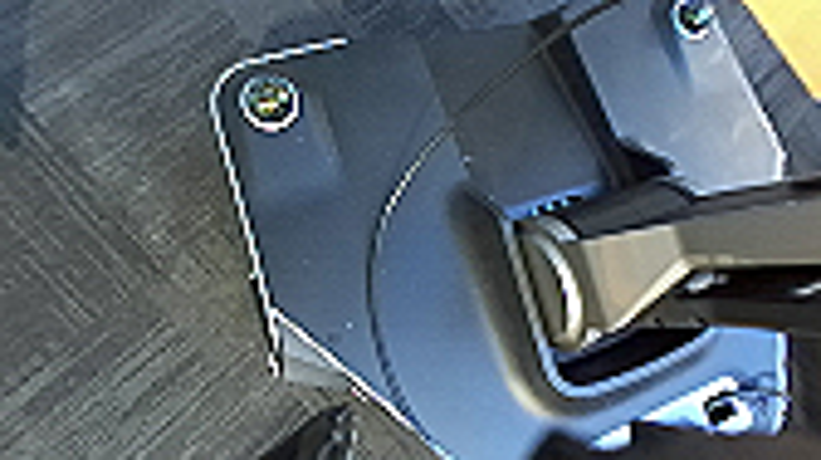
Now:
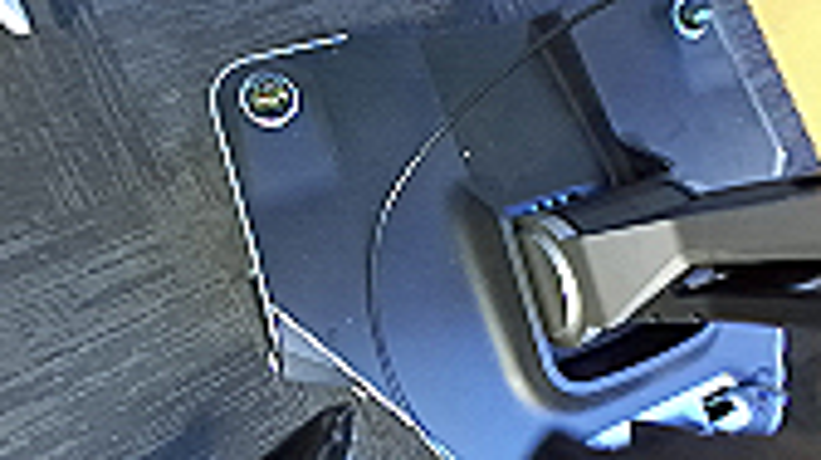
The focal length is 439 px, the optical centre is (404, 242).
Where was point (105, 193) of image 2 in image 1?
[106, 301]
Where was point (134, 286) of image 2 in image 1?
[164, 380]
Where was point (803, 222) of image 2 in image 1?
[813, 241]
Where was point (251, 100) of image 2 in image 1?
moved
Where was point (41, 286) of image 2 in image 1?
[77, 407]
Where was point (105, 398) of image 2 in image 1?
out of view
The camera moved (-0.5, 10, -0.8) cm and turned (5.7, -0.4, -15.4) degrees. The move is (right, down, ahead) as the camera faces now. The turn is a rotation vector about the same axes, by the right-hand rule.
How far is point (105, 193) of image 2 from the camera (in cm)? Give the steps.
Match in image 1: (106, 301)
Lens distortion: small
Without the rotation = (106, 301) rotated by (-5.7, 0.4, 15.4) degrees = (97, 263)
Disparity in y = 263 - 193 = 70 px
Pixels from centre = 263 - 242 = 21 px
Depth = (focal length · move down - pixels from centre · move ahead) / disparity = (439 · 10 - 21 · (-0.8)) / 70 = (4390 - (-16.8)) / 70 = 4406.8 / 70 = 63.0 cm
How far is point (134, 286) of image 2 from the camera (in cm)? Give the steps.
Match in image 1: (164, 380)
Lens distortion: small
Without the rotation = (164, 380) rotated by (-5.7, 0.4, 15.4) degrees = (126, 357)
Disparity in y = 357 - 286 = 71 px
Pixels from centre = 357 - 242 = 115 px
Depth = (focal length · move down - pixels from centre · move ahead) / disparity = (439 · 10 - 115 · (-0.8)) / 71 = (4390 - (-92)) / 71 = 4482 / 71 = 63.1 cm
